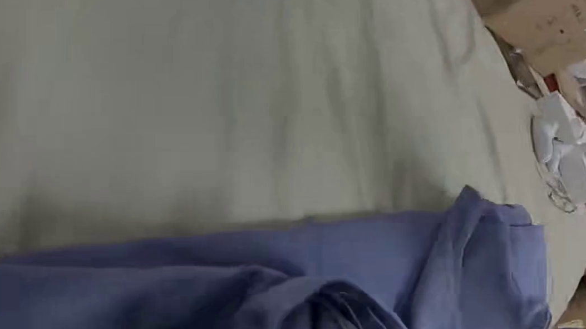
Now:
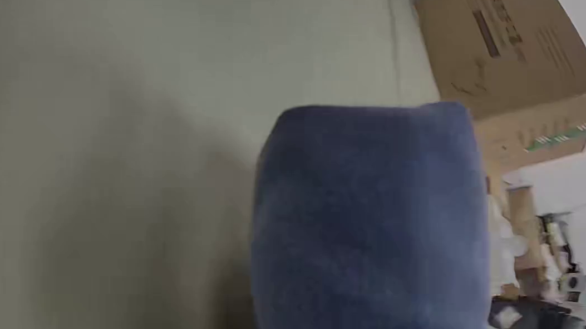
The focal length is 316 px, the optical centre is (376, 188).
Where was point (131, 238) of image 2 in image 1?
out of view
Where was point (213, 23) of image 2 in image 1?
out of view
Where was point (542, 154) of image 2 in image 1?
out of view
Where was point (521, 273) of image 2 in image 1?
out of view
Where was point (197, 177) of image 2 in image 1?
out of view
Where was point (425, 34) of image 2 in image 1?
out of view
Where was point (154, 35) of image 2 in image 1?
out of view
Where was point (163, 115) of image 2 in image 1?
out of view
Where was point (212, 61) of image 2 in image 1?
out of view
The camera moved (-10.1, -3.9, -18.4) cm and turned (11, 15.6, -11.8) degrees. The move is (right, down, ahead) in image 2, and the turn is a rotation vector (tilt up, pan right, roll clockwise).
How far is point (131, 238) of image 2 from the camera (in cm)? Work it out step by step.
Match in image 1: out of view, so can't triangulate
Depth by eye ~ 11.3 cm
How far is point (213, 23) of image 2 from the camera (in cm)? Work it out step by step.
Match in image 1: out of view, so can't triangulate
Depth by eye ~ 18.2 cm
